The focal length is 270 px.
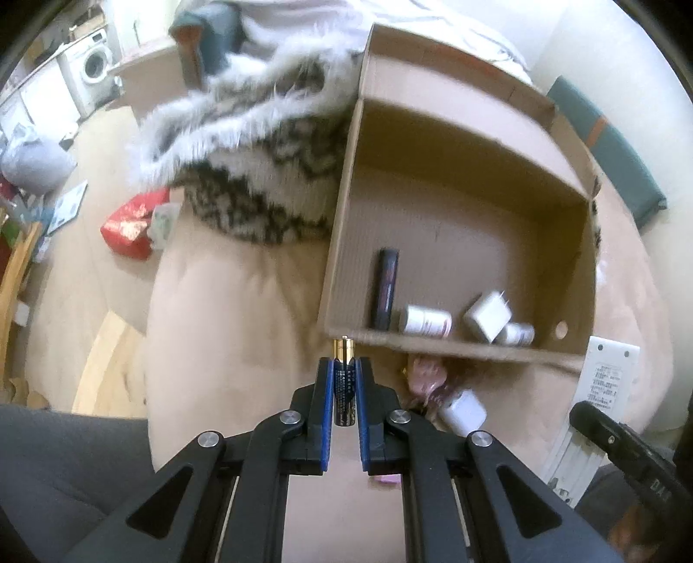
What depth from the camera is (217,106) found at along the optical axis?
0.24m

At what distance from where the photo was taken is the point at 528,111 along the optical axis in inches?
10.02

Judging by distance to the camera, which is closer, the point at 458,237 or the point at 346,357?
the point at 346,357

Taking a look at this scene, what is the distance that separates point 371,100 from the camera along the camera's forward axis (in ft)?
0.56

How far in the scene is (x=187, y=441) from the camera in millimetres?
188

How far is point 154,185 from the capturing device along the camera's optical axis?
229mm

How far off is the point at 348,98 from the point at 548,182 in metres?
0.22

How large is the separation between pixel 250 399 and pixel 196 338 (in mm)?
79

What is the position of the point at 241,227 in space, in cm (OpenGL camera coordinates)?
(-10.8, 7.1, -26.2)

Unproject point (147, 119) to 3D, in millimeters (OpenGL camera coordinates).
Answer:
(-247, 221, -211)

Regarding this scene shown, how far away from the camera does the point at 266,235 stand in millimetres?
270

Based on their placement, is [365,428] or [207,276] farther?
[207,276]

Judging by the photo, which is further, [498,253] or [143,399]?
[143,399]

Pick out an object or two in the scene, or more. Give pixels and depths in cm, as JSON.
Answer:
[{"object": "cardboard box", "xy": [455, 208], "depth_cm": 28.3}, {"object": "black-and-gold battery", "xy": [344, 381], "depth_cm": 11.5}]

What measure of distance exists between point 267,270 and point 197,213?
0.366ft

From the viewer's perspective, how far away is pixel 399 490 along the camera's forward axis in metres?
0.20

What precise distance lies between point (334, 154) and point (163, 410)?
0.30 m

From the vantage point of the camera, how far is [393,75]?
20.3 centimetres
